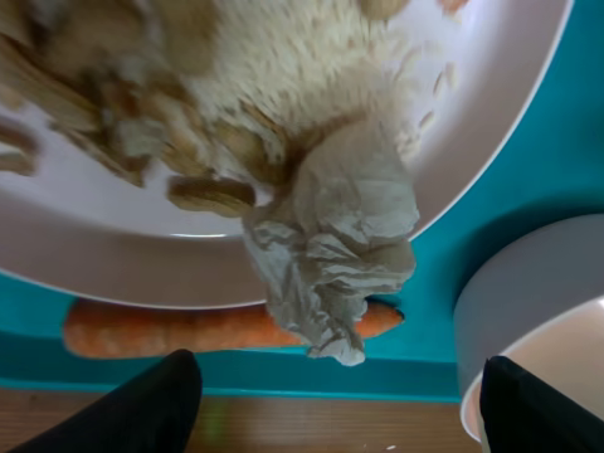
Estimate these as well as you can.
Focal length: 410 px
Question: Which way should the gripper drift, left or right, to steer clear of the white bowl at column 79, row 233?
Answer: Right

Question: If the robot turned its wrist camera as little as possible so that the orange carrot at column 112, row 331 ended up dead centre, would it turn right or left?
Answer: Left

